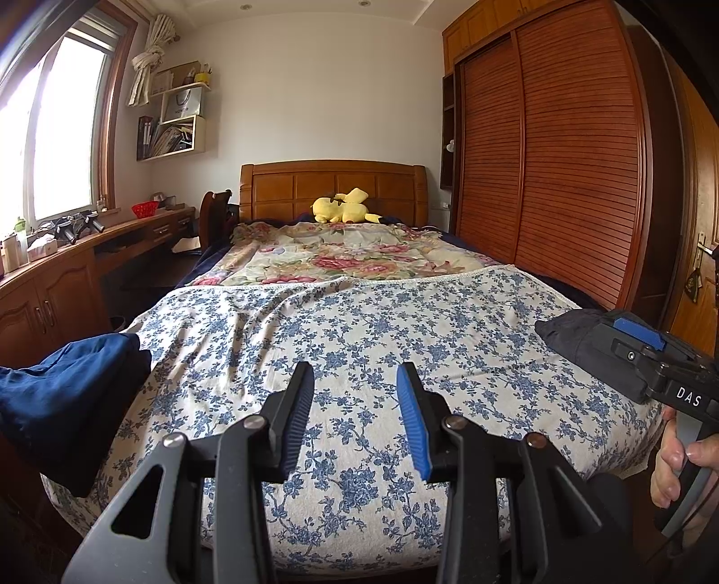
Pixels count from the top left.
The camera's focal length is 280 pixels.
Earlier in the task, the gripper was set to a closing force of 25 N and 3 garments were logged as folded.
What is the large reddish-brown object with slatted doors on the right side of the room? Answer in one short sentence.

It is a wooden wardrobe.

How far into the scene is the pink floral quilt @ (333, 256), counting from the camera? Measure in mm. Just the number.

1345

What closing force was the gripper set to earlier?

25 N

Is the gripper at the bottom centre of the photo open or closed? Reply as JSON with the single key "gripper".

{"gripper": "open"}

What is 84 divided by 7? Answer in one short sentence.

84 divided by 7 is 12.

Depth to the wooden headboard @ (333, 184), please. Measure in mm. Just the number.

1941

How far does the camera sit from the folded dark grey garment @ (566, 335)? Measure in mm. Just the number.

519

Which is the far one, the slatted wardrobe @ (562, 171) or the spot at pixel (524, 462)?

slatted wardrobe @ (562, 171)

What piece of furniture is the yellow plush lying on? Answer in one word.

Bed

